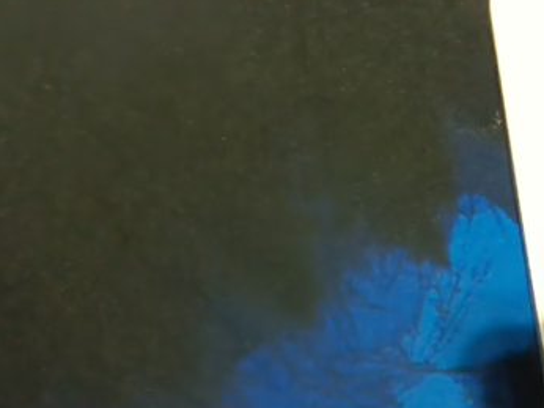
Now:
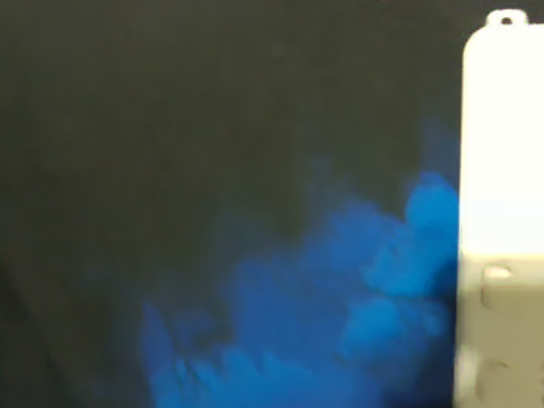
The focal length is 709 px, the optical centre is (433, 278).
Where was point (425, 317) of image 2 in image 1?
[498, 383]
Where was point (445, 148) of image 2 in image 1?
[486, 148]
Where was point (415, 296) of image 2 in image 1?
[480, 357]
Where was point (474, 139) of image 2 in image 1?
[527, 118]
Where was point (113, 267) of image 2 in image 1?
[74, 387]
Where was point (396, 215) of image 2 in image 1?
[436, 249]
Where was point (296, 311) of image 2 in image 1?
[322, 404]
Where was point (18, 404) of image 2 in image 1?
out of view
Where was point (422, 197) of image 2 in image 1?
[466, 220]
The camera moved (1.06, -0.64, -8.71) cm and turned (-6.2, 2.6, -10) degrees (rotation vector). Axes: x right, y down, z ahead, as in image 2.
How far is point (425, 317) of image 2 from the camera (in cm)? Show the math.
Match in image 1: (498, 383)
Lens distortion: small
Corrected for the turn = (498, 383) rotated by (6.2, -2.6, 10) degrees = (453, 312)
Disparity in x = 453 - 425 = 28 px
Pixels from centre = 453 - 433 = 20 px
Depth = (focal length · move right - pixels from centre · move ahead) / disparity = (709 · 1.06 - 20 · (-8.71)) / 28 = (751.54 - (-174.2)) / 28 = 925.74 / 28 = 33.1 cm
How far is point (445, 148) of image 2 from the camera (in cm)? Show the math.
Match in image 1: (486, 148)
Lens distortion: small
Corrected for the turn = (486, 148) rotated by (6.2, -2.6, 10) degrees = (484, 76)
Disparity in y = 76 - 148 = -72 px
Pixels from centre = 76 - 278 = -202 px
Depth = (focal length · move down - pixels from centre · move ahead) / disparity = (709 · (-0.64) - (-202) · (-8.71)) / (-72) = (-453.76 - 1759.42) / (-72) = -2213.18 / (-72) = 30.7 cm
